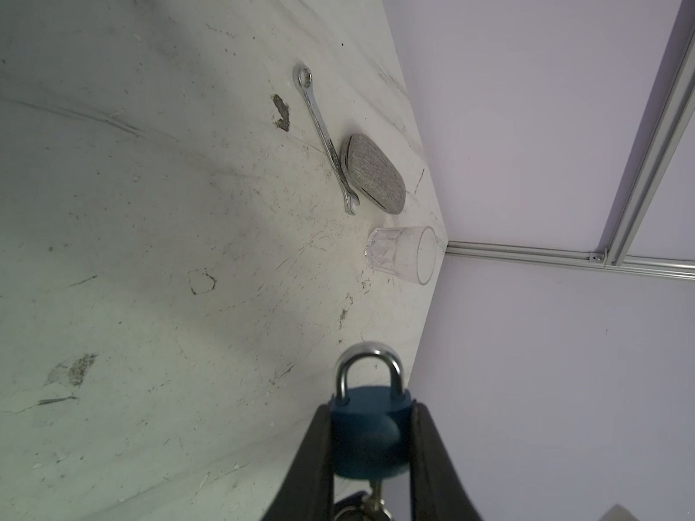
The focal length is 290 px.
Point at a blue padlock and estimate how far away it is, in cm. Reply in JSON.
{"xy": [373, 409], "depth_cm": 8.6}
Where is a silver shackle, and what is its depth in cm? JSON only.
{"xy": [352, 353], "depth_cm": 9.4}
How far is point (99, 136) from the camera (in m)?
0.178
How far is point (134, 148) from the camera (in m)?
0.194
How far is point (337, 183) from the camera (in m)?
0.381
